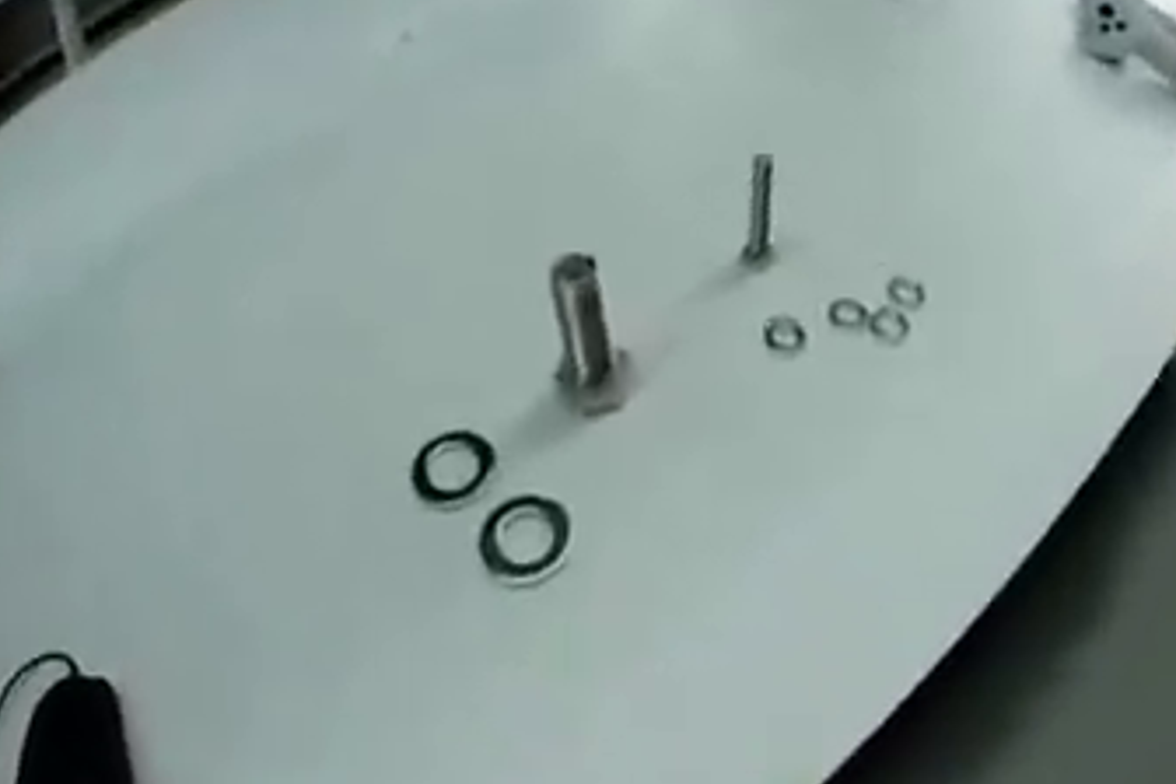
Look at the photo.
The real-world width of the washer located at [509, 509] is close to 1.3 in.
